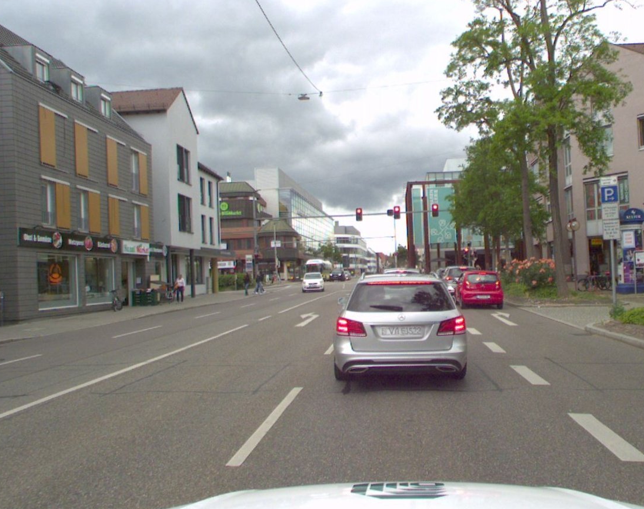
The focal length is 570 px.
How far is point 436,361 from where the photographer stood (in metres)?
7.01

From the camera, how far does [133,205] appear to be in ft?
104

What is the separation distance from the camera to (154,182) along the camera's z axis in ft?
119

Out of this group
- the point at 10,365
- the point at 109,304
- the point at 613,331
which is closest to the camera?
the point at 10,365

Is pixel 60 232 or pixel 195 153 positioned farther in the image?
pixel 195 153

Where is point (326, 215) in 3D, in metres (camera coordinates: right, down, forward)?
(0.72, -3.07, 46.67)

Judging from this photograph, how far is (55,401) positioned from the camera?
7.24m

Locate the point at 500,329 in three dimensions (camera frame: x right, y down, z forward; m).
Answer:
(4.46, 1.83, 13.56)

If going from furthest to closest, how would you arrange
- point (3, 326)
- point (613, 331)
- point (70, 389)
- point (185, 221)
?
point (185, 221), point (3, 326), point (613, 331), point (70, 389)

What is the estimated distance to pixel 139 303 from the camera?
104 ft

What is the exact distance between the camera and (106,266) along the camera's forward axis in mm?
29452

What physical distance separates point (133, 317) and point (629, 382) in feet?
66.3

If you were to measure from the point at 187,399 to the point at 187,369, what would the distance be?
7.52 ft

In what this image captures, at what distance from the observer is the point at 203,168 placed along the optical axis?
4922cm

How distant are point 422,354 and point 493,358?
2.76 meters

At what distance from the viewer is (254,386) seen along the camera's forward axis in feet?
24.8

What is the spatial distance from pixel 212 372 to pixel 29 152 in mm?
17777

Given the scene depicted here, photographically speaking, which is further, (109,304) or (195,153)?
(195,153)

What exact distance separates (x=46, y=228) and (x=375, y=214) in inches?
1064

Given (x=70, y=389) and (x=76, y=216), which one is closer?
(x=70, y=389)

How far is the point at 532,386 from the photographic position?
6.83 metres

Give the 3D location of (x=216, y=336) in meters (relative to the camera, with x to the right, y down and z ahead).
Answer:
(-2.37, 1.91, 13.84)

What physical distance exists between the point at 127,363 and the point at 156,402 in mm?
3539
